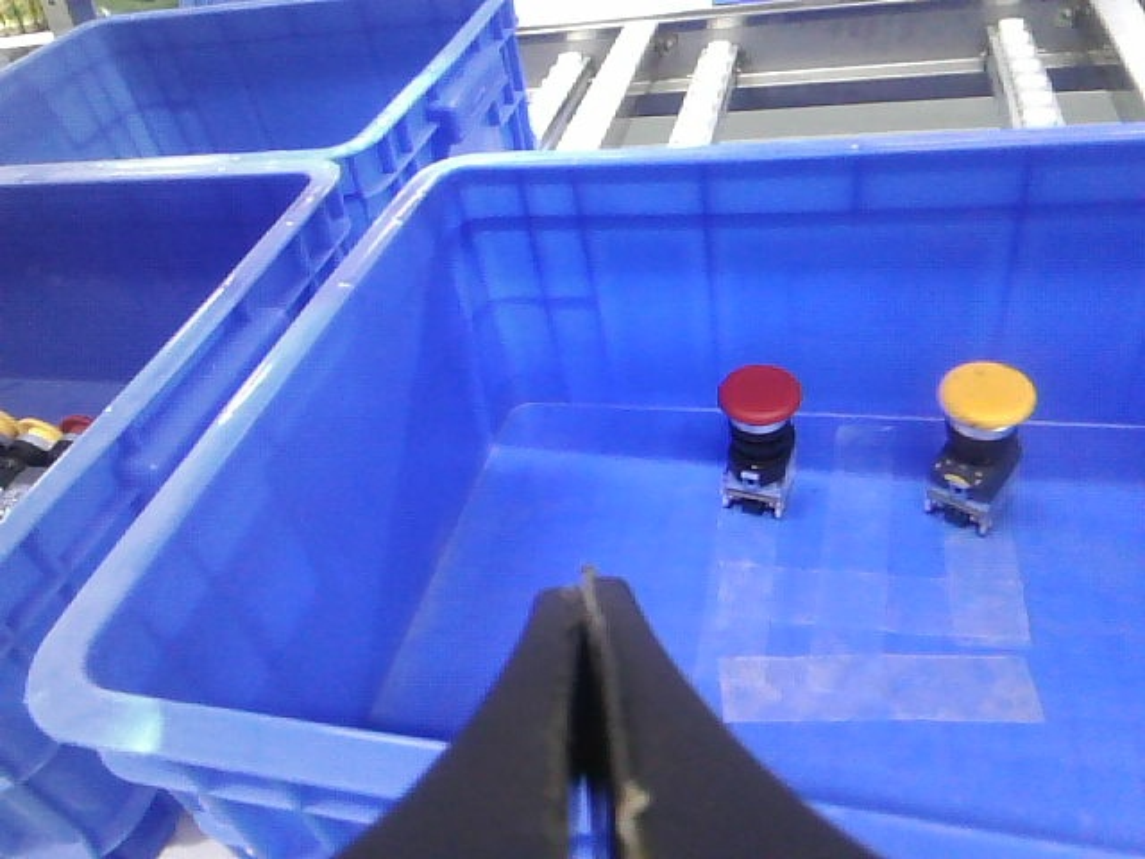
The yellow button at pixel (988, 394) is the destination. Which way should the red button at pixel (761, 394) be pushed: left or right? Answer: right
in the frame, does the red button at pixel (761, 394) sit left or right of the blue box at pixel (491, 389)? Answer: right
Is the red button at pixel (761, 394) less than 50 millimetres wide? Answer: yes
